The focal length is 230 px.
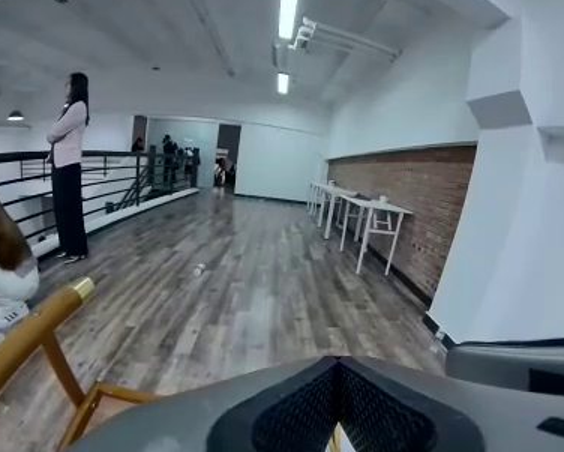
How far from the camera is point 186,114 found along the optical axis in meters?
5.15

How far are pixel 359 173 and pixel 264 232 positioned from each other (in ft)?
6.22

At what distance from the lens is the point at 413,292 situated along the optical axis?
188.8 cm

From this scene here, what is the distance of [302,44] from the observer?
110.02 inches

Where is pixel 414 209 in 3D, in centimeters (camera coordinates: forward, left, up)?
(205.4, -133.1, 19.1)

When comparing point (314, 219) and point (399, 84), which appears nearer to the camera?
point (399, 84)

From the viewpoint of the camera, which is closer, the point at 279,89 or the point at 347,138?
the point at 347,138

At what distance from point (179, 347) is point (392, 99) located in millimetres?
3280

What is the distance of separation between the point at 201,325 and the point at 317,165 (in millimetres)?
5062

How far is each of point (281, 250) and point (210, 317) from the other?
1.47 m

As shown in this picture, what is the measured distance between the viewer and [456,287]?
117.0 cm

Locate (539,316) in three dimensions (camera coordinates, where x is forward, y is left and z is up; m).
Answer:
(0.600, -1.205, -0.416)

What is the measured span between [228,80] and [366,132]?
3.75 metres

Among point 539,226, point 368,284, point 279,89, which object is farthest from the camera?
point 279,89

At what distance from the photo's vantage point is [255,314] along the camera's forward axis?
1.48 m

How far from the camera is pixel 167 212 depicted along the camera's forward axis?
3.98 m

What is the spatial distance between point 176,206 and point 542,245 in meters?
5.16

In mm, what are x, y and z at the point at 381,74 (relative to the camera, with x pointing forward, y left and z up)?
(2868, -1363, 2307)

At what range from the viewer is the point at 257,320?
55.83 inches

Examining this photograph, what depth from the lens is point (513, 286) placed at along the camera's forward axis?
0.77m

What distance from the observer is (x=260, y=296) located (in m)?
1.71

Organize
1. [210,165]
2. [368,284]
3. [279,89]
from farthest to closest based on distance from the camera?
1. [210,165]
2. [279,89]
3. [368,284]
